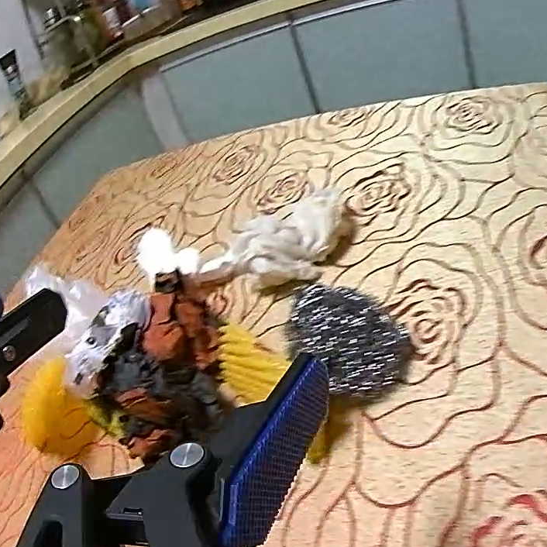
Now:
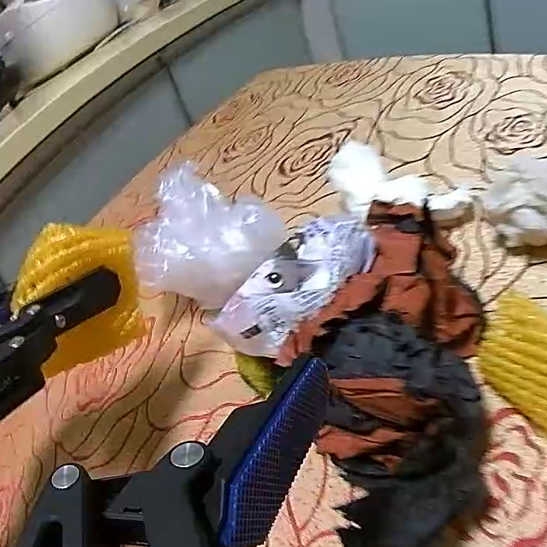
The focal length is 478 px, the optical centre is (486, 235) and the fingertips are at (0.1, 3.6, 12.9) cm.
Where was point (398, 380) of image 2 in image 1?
[143, 389]
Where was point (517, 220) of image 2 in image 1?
[255, 268]
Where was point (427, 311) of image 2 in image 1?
[184, 347]
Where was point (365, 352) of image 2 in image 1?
[127, 375]
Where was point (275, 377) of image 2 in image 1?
[107, 410]
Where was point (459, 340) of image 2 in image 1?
[213, 366]
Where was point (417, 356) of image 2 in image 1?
[154, 372]
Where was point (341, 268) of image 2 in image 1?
[126, 325]
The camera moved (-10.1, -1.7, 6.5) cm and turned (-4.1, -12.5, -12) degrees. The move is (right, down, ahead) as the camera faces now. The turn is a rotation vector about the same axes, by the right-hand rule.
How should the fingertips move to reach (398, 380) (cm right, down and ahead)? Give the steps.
Match in image 1: (143, 389)
Lens distortion: too large to triangulate
Depth by eye: about 13.9 cm
Right of the camera: about -2.7 cm
Down from the camera: about 4.4 cm
Offset = (right, down, depth) - fingertips = (-2.7, 4.4, 13.9) - (0.1, 3.6, 12.9) = (-2.8, 0.8, 1.0) cm
Between the fingers? maybe
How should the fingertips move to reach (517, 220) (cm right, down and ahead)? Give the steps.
Match in image 1: (255, 268)
Lens distortion: too large to triangulate
Depth by eye: about 24.4 cm
Right of the camera = (x - centre x) * depth / focal length = (517 - 486) * 24.4 / 478 = 1.6 cm
Down from the camera = (y - centre y) * depth / focal length = (220 - 235) * 24.4 / 478 = -0.8 cm
Offset = (right, down, depth) - fingertips = (1.6, -0.8, 24.4) - (0.1, 3.6, 12.9) = (1.5, -4.4, 11.5) cm
Between the fingers? no
